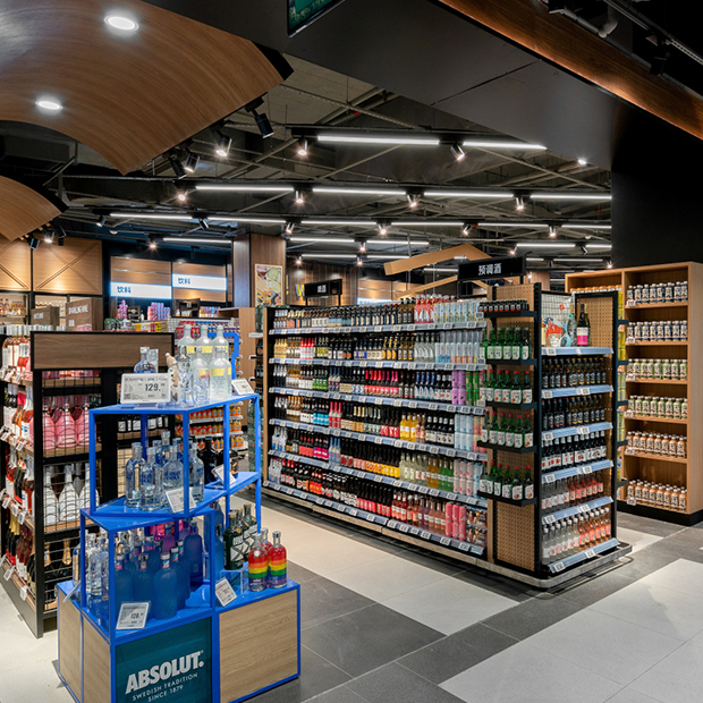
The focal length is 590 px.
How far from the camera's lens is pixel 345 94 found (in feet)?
25.2

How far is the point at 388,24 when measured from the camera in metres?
3.71

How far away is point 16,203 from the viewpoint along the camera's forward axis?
8.39 metres

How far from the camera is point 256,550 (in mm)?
3233

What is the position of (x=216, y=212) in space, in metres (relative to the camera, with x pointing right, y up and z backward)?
(-2.53, 2.60, -10.84)

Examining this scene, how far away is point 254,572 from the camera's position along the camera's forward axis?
3186mm

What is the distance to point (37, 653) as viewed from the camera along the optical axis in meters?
3.52

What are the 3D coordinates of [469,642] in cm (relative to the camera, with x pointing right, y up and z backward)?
(71, -176, -370)

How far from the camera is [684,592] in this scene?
4.56 m

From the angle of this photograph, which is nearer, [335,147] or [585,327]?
[585,327]

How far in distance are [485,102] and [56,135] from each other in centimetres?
676

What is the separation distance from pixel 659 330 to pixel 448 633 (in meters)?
4.39

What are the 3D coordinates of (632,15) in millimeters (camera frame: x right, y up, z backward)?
(1998, 2401, -4239)

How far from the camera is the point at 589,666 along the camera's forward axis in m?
3.47

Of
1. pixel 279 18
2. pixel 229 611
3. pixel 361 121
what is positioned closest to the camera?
pixel 229 611

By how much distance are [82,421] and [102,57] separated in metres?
2.63

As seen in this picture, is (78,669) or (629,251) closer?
(78,669)

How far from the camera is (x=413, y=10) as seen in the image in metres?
3.58

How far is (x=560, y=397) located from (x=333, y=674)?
8.74 ft

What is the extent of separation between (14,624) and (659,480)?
20.9 ft

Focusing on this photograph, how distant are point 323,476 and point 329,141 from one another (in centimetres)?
388

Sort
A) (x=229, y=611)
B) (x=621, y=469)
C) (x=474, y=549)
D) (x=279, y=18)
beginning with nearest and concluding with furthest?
1. (x=229, y=611)
2. (x=279, y=18)
3. (x=474, y=549)
4. (x=621, y=469)

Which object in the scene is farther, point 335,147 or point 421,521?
point 335,147
